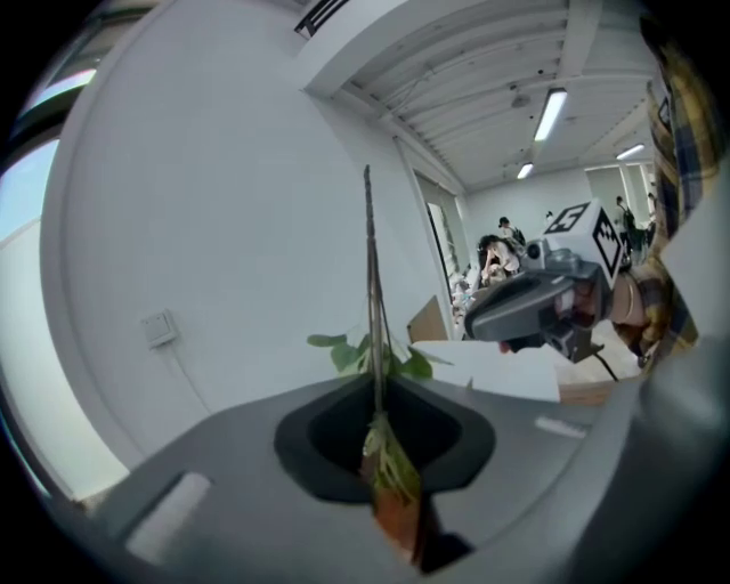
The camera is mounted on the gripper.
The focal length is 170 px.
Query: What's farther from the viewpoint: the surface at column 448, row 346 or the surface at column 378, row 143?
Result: the surface at column 378, row 143
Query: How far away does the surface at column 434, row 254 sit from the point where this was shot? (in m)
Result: about 1.77 m
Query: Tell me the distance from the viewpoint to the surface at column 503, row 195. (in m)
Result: about 3.89 m
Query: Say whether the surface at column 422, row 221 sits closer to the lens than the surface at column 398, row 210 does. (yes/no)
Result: no
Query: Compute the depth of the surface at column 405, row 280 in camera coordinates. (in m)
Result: about 1.25 m
